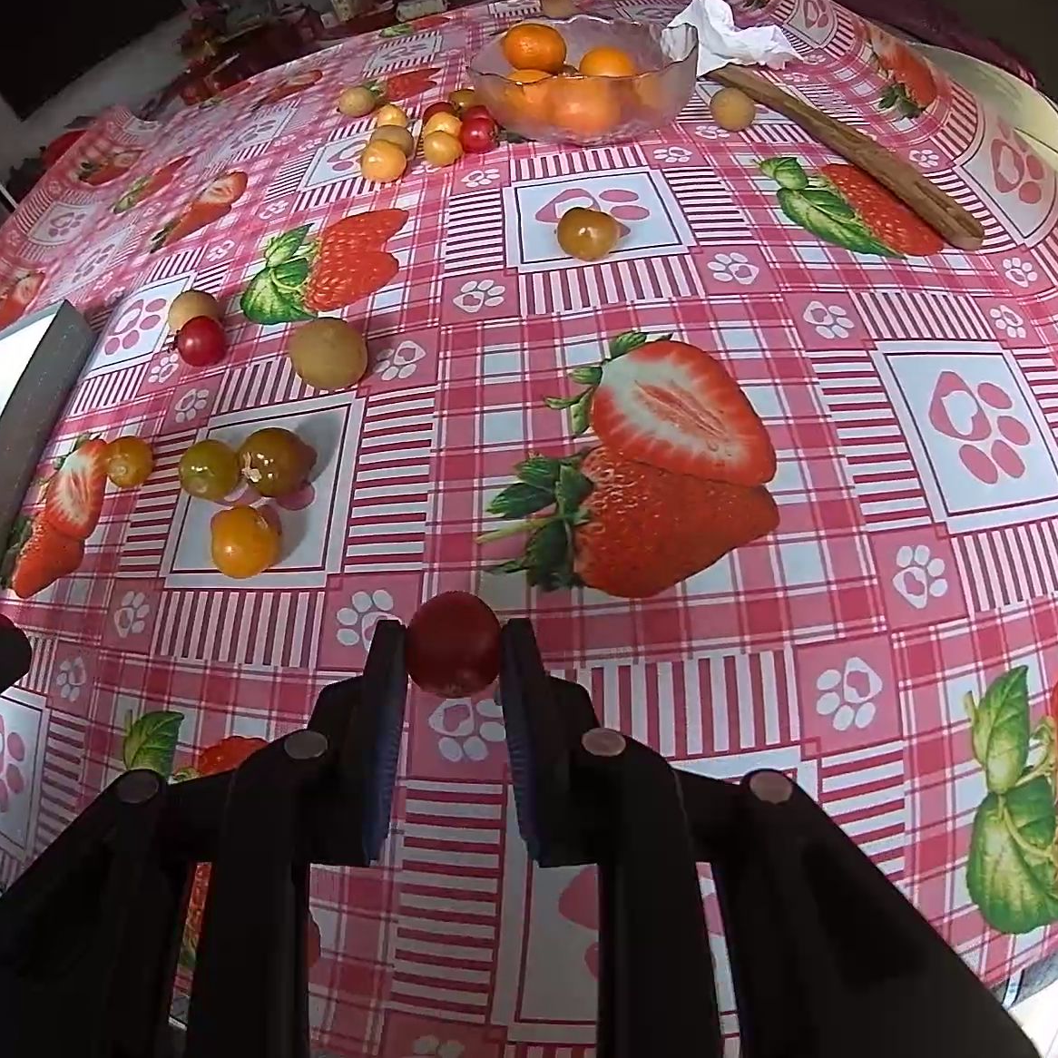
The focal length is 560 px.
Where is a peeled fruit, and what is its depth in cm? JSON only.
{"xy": [329, 351], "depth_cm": 18.1}
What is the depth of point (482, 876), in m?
0.11
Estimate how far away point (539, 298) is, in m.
0.19
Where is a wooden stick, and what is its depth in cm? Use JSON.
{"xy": [874, 162], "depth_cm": 17.6}
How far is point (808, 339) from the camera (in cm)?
15.5
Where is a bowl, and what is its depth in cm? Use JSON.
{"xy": [572, 110], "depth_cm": 20.9}
